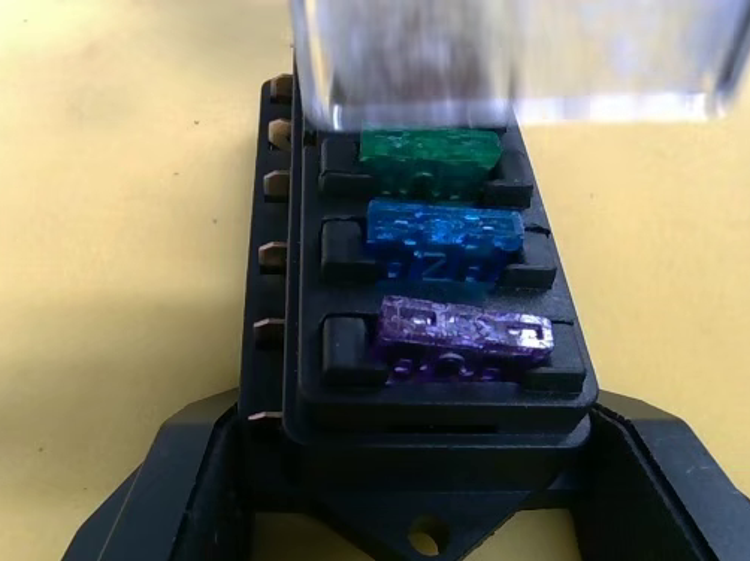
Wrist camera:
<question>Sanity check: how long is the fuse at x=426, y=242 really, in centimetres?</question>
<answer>2.0 centimeters</answer>
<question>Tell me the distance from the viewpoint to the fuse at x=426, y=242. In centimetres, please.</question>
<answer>7.4 centimeters</answer>
